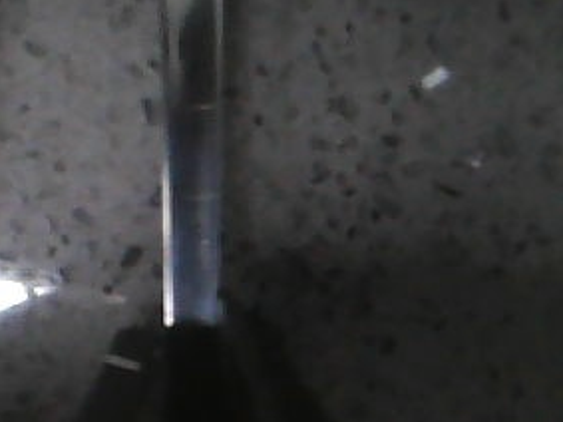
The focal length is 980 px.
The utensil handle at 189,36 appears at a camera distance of 12.3 centimetres.
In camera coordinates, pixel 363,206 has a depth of 12.9 centimetres.
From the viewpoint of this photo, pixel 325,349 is 13.0 centimetres away.
